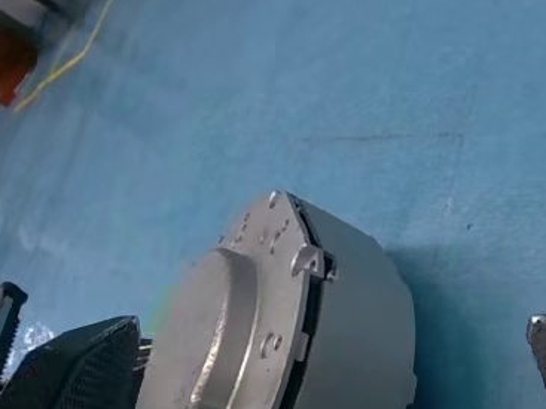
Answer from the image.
Operator: Please compare the spot at x=94, y=229 and the spot at x=296, y=113 and say which is nearer to the camera. Reply in plain English.
Robot: The spot at x=296, y=113, it seems.
Operator: Which is farther from the spot the photo was taken from, the spot at x=231, y=284 or the spot at x=451, y=235? Reply in plain English.
Robot: I think the spot at x=451, y=235.
Operator: Which is the closer of the two, the spot at x=353, y=208 or the spot at x=121, y=375? Reply in plain English.
Robot: The spot at x=121, y=375, I think.
